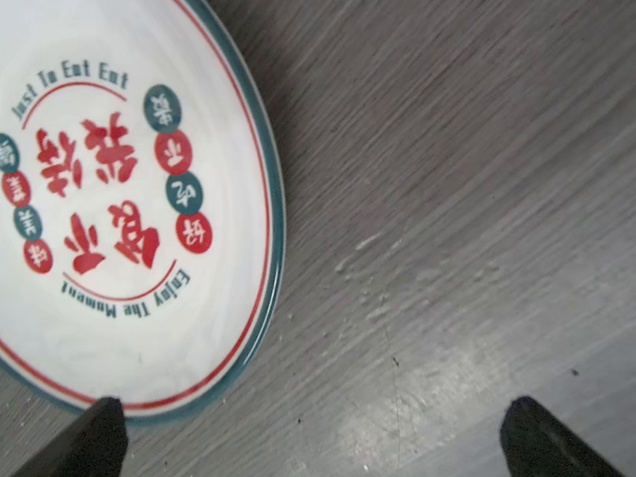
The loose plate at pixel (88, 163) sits 14.5 cm from the gripper's fingertips.
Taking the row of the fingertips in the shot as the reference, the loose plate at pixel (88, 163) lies above it.
